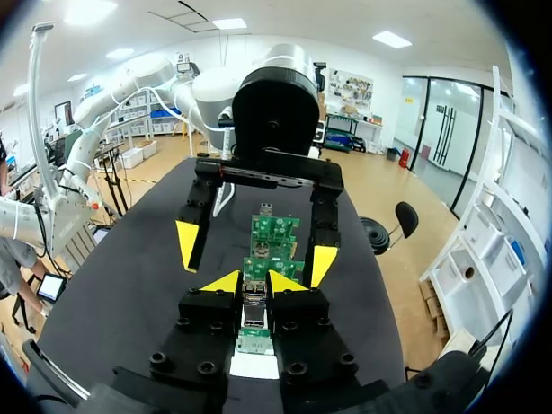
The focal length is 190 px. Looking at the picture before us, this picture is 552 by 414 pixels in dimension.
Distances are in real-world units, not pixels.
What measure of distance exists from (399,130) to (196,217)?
5.290 m

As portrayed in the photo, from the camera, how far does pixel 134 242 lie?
1.169 feet

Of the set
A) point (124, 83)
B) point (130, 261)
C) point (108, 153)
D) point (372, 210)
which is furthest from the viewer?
point (372, 210)

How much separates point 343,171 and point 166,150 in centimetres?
321.0

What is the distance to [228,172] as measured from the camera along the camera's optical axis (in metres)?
0.173

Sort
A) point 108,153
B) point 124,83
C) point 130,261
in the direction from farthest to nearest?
point 108,153 > point 124,83 > point 130,261

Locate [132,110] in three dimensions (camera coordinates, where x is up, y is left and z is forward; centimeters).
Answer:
(266.0, 386.9, 359.8)

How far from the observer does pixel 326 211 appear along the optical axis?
0.153 metres

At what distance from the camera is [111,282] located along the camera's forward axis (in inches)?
9.98

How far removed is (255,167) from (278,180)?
2.4 cm

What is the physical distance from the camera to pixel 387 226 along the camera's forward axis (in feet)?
5.800

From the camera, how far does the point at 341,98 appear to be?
3.626m

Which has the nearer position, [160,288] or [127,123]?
[160,288]

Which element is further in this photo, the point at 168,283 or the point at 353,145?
the point at 353,145

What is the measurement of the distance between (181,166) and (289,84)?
2.405 ft

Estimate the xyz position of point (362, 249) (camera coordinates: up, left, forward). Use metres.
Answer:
(-0.101, -0.209, 0.417)

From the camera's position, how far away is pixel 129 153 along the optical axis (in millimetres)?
2458

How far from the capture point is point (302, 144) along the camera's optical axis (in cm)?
15.3

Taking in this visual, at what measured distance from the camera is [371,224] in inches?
45.36

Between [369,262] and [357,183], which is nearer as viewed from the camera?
[369,262]

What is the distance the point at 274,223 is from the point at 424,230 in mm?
2365

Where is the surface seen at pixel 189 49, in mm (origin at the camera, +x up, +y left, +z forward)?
(3709, 1943, 2947)

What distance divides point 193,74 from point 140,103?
1.758 meters
